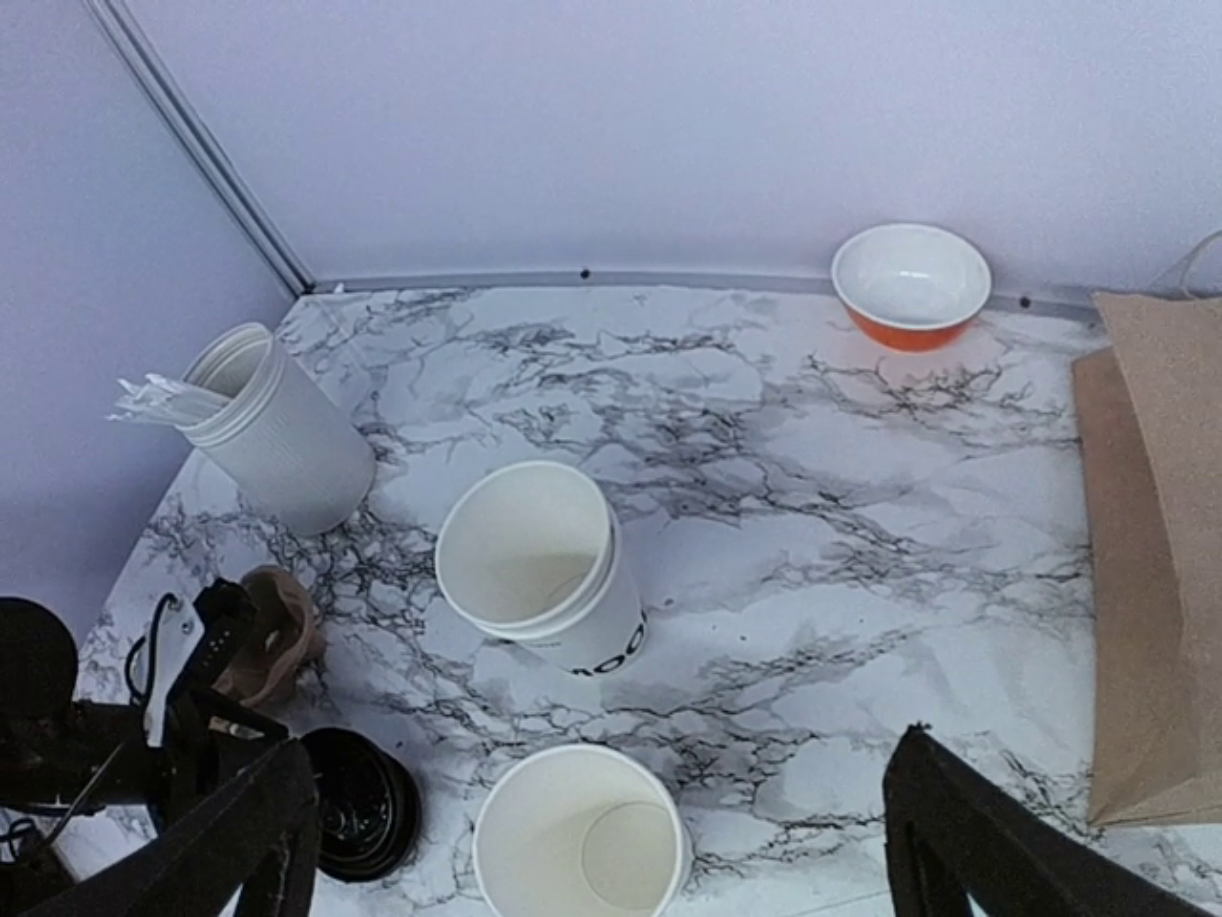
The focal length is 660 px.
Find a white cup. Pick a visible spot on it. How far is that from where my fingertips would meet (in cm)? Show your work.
Where the fingertips would meet: at (602, 787), depth: about 9.4 cm
White cup: at (531, 568), depth: about 36.0 cm
Forward = object depth - fingertip depth = 36.0 - 9.4 = 26.6 cm
Right of the fingertips: about -3.6 cm
Down from the fingertips: about 1.2 cm
Distance = sqrt(forward^2 + right^2 + down^2) = sqrt(26.6^2 + (-3.6)^2 + 1.2^2) = 26.9 cm
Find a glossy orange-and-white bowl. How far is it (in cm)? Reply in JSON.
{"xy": [909, 281], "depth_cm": 45.6}
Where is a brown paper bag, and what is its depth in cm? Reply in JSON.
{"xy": [1148, 392], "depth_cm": 26.7}
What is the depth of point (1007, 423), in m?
0.391
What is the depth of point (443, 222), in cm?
65.7
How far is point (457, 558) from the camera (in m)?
0.318
